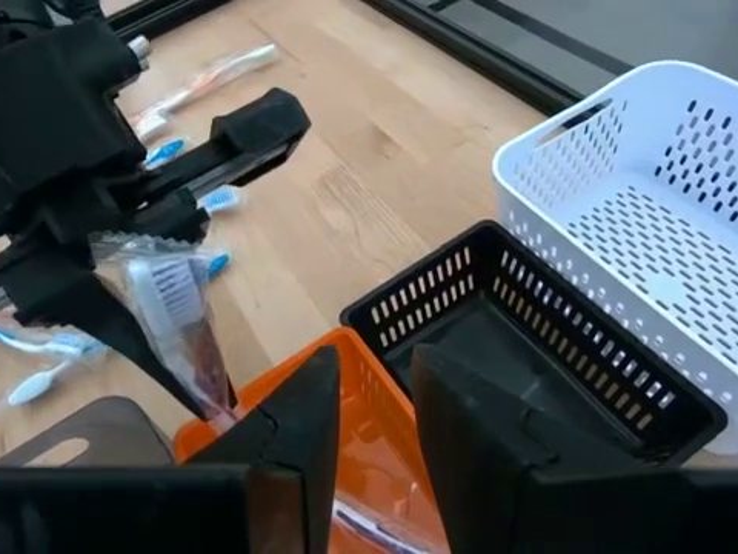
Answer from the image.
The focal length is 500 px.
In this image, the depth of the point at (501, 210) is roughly 29.4 cm.
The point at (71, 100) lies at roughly 12.0 cm from the camera.
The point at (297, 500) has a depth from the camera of 5.1 cm.
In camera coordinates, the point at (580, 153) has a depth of 33.2 cm.
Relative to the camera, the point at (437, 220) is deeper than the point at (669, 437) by 13.6 cm.
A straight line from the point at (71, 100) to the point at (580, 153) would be 30.2 cm long.
